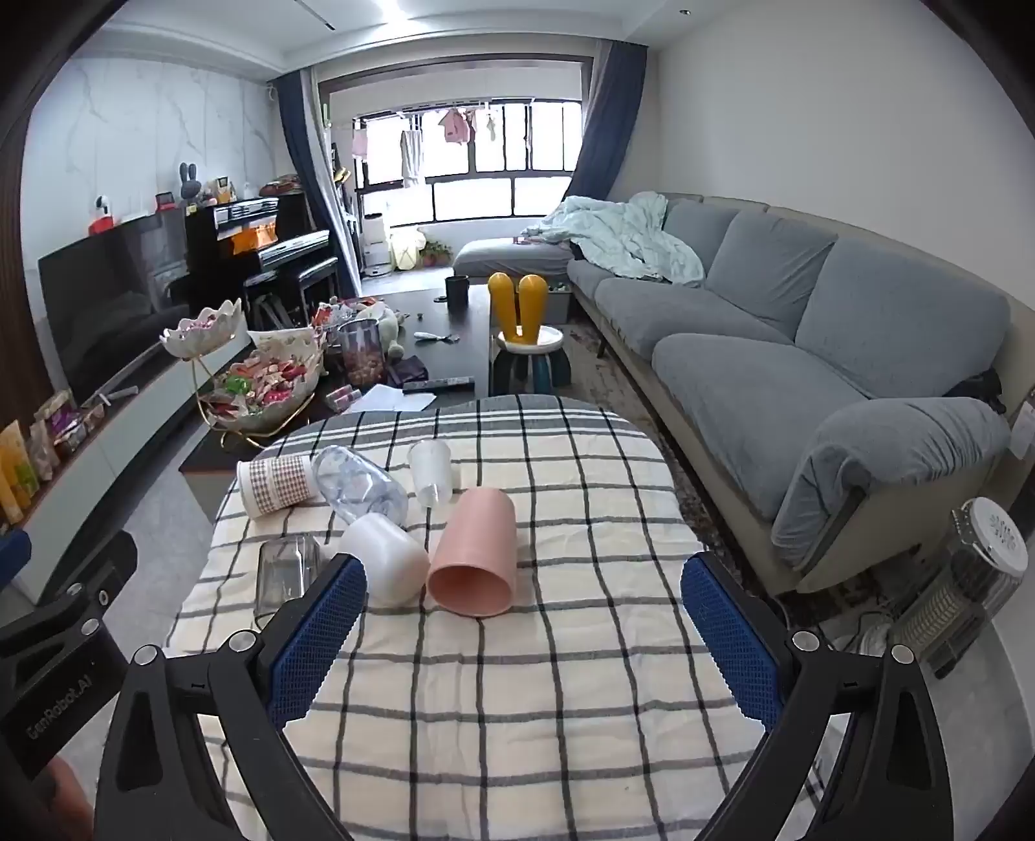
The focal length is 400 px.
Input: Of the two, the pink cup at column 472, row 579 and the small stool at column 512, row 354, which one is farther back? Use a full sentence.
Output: In this photo, of the pink cup at column 472, row 579 and the small stool at column 512, row 354, the more distant one is the small stool.
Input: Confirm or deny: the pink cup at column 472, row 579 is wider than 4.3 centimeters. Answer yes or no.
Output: Yes.
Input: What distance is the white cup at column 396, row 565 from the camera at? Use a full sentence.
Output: Relative to the camera, the white cup at column 396, row 565 sits at a depth of 30.9 centimeters.
